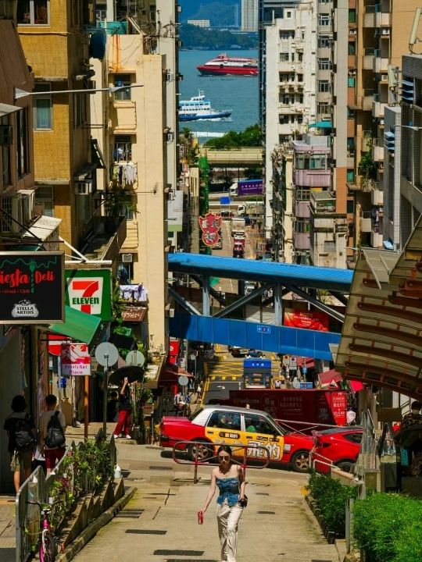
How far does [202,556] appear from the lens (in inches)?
608

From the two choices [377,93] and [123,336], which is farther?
[377,93]

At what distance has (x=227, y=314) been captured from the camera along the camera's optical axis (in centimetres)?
5559

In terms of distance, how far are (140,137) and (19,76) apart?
27.8 metres

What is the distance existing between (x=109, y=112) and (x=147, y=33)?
9986 millimetres

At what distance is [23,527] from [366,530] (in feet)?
11.1

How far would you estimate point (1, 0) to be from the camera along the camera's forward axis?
848 inches

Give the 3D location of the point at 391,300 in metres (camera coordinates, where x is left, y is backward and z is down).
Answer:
(-1.95, -14.28, 0.21)

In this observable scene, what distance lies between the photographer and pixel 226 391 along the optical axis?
6975 centimetres

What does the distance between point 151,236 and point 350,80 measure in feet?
77.3

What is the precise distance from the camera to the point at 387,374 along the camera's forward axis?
59.5ft

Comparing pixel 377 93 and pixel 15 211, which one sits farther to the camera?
pixel 377 93

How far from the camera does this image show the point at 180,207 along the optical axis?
72375 mm

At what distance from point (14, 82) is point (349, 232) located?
2048 inches

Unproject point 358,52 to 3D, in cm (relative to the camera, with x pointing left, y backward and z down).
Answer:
(-731, -6588, -1134)

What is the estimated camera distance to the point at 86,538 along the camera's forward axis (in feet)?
53.0

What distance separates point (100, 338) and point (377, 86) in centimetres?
3432

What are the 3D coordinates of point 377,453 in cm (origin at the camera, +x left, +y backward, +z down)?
(-209, -1661, 216)

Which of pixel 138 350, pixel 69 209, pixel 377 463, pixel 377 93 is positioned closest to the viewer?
pixel 377 463

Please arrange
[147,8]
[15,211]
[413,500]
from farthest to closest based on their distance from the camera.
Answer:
[147,8]
[15,211]
[413,500]

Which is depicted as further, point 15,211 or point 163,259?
point 163,259

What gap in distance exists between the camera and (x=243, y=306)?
55.4 meters

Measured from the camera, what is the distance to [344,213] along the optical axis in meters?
77.6
